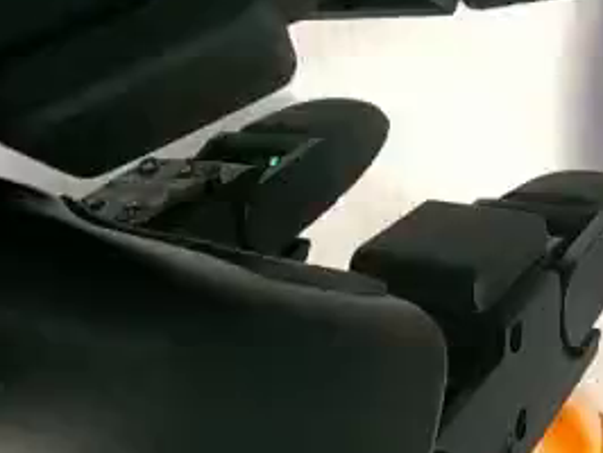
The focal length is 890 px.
The spot at [85, 60] — depth? Answer in a sentence. From the look of it, the spot at [85, 60] is 70 millimeters from the camera.
Is the spot at [415, 141] more remote from the camera than the spot at [82, 3]? Yes.
Distance from camera to the spot at [313, 64]: does it exceed 570 millimeters? No.
What's the camera's distance to the spot at [21, 57]? Tell me briefly. The scene depth at the spot at [21, 57] is 71 millimeters.
What's the z-distance of the spot at [533, 114] from the camera? Answer in a sentence. From the viewpoint of this photo, the spot at [533, 114] is 270 millimeters away.
Range to the spot at [533, 23]? Answer in a sentence. The estimated depth of the spot at [533, 23] from the camera is 263 millimeters.
Calculate the distance from the spot at [82, 3] to the spot at [21, 57]. Answer in a sentence. The distance of the spot at [82, 3] from the spot at [21, 57] is about 6 millimeters.
